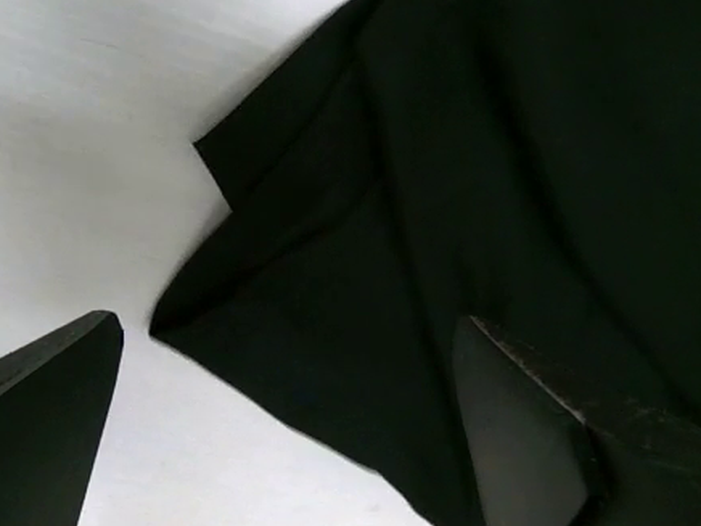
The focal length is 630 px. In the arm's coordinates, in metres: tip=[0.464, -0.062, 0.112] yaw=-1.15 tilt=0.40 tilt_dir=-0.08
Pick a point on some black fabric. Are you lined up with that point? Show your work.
Black fabric: at (555, 134)
Spot straight below the gripper: (244, 180)
Gap right in the image: about 0.114 m
Gap up in the image: about 0.010 m
Image right, in the arm's axes = (cos(yaw), sin(yaw)) = (cos(-1.15), sin(-1.15)) = (0.408, -0.913)
Image up, in the arm's axes = (-sin(yaw), cos(yaw)) = (0.913, 0.408)
Move = gap right * image right + gap up * image up = 0.114 * (0.408, -0.913) + 0.010 * (0.913, 0.408) = (0.056, -0.100) m
Target = tip + move = (0.464, -0.062) + (0.056, -0.100) = (0.520, -0.162) m
Distance to move = sqrt(0.056^2 + (-0.100)^2) = 0.115 m
Lined up (within 0.02 m)? 0.115 >= 0.02, so no
